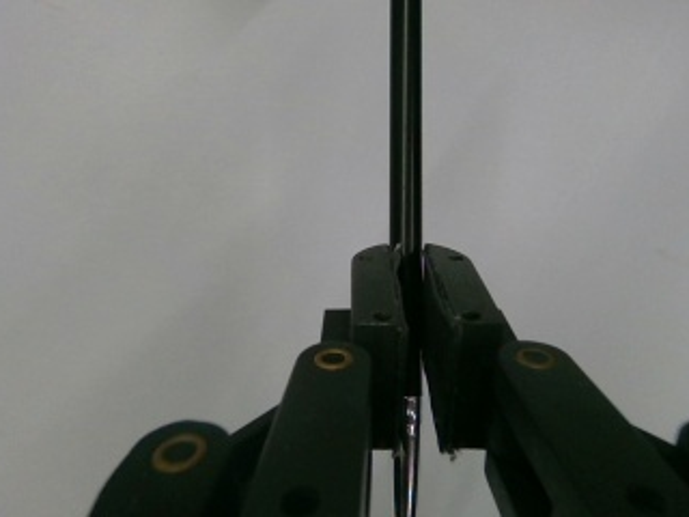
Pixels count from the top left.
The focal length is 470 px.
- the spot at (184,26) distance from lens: 221 mm
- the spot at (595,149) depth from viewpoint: 195 mm
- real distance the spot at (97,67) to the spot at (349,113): 118 mm
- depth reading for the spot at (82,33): 221 mm
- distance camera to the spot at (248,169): 197 mm
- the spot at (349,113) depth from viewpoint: 204 mm
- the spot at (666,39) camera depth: 211 mm
